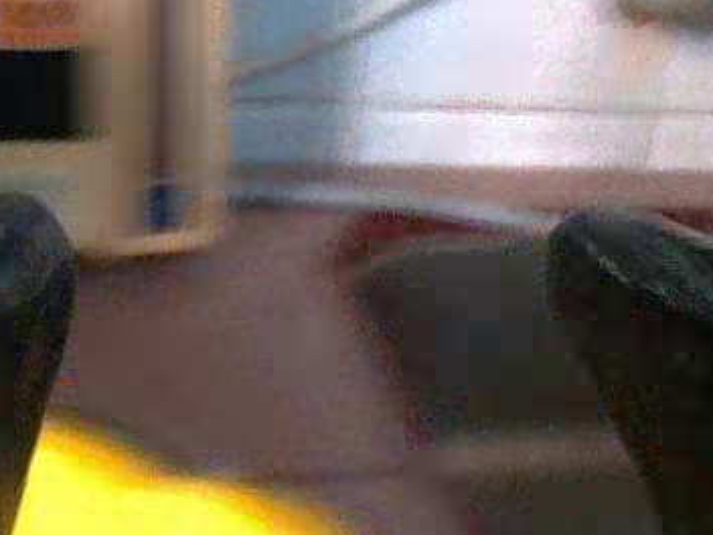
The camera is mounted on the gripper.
Q1. Pixel [369, 459] is less than 11 cm from camera, true? Write 1 for yes and 0 for no.
A1. 0

Q2. Tell me the distance from the viewpoint to pixel [558, 84]. In cm, please. Roughly is fine. Tell me briefly.
A2. Roughly 49 cm from the viewpoint.

Q3. Has pixel [462, 501] got more than 20 cm of space between it and the camera? Write 1 for yes and 0 for no.
A3. 1

Q4. If you measured straight from pixel [462, 501] to pixel [558, 84] with a ruler, what would you get, in cm? Roughly is fine. Tell me briefly.
A4. Just about 32 cm.

Q5. Tell me which of pixel [270, 244] and pixel [23, 148] is more distant from the lens. Tell me briefly.
A5. Pixel [270, 244] is deeper.

Q6. Pixel [365, 377] closer than 20 cm to the lens? Write 1 for yes and 0 for no.
A6. 0

